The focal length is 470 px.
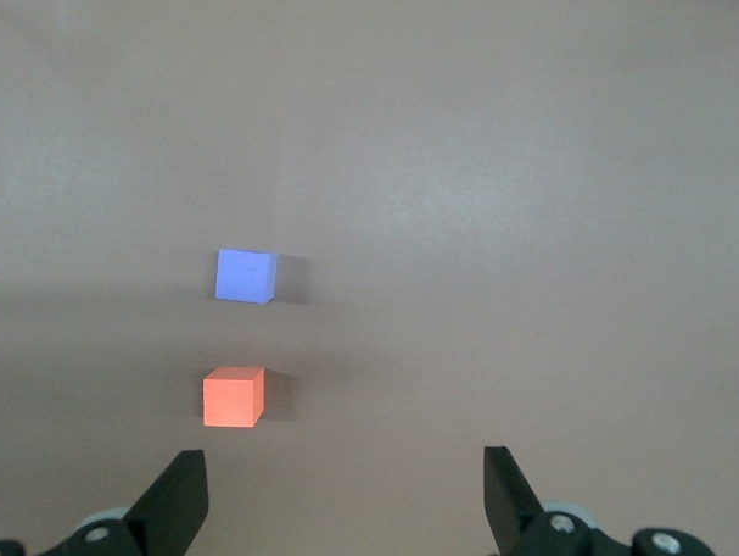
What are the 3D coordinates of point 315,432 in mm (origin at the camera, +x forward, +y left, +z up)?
(647, 74, -213)

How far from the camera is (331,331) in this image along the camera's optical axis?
2.074 ft

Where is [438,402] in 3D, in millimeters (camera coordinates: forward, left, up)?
(641, -95, -171)

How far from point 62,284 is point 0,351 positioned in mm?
128

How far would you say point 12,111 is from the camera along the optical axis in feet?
1.985

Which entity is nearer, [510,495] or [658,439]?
[510,495]

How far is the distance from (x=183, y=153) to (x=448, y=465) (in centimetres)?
54.9

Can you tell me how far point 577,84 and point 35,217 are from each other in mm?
722

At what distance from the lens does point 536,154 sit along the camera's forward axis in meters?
0.607

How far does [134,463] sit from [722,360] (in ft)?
2.710

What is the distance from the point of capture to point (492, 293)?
62.5 centimetres

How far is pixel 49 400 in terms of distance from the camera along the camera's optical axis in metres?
0.644

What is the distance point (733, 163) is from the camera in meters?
0.605

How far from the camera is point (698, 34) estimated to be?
59.0 cm

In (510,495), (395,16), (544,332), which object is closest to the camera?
(510,495)

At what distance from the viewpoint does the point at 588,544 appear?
0.097m

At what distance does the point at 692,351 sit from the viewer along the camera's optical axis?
24.84 inches

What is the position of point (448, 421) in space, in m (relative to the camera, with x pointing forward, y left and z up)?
(0.644, -0.109, -0.197)

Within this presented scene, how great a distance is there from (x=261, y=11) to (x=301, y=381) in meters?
0.477

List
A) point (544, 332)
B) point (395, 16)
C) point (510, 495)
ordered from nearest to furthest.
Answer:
point (510, 495)
point (395, 16)
point (544, 332)

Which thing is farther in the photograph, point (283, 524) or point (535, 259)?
point (283, 524)

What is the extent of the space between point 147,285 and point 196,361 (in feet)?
0.391

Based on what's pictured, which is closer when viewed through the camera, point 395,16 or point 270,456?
point 395,16
